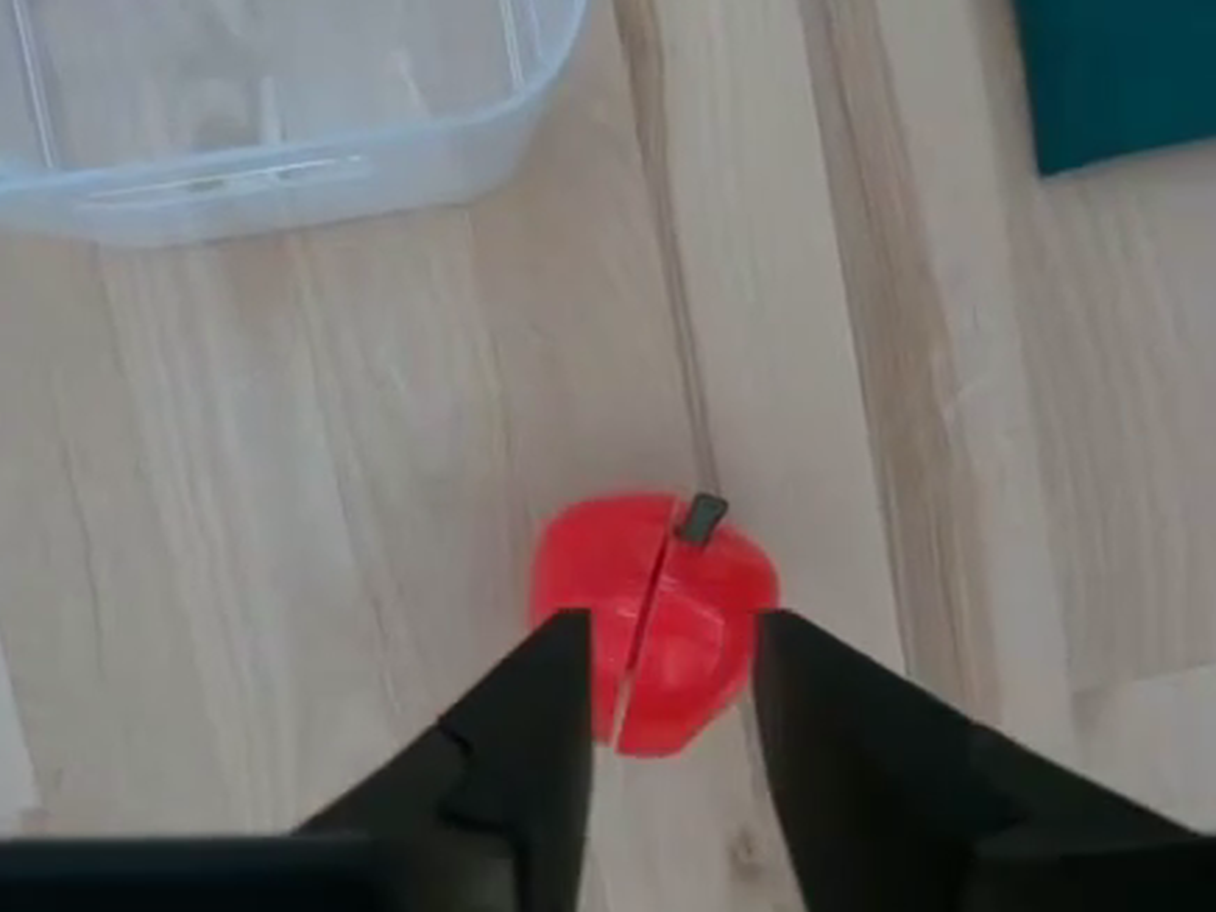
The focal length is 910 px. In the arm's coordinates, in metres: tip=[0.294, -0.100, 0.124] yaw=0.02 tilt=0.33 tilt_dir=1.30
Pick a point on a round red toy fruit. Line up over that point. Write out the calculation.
Round red toy fruit: at (656, 617)
Going straight down, the gripper lands at: (612, 579)
Gap right in the image ~ 0.009 m
Gap up in the image ~ -0.007 m
Image right, in the arm's axes = (cos(yaw), sin(yaw)) = (cos(0.02), sin(0.02)) = (1.000, 0.020)
Image up, in the arm's axes = (-sin(yaw), cos(yaw)) = (-0.020, 1.000)
Move = gap right * image right + gap up * image up = 0.009 * (1.000, 0.020) + (-0.007) * (-0.020, 1.000) = (0.009, -0.007) m
New position = tip + move = (0.294, -0.100) + (0.009, -0.007) = (0.303, -0.107) m
Distance to move = sqrt(0.009**2 + (-0.007)**2) = 0.011 m
Lined up already (within 0.02 m)? 0.011 < 0.02, so yes
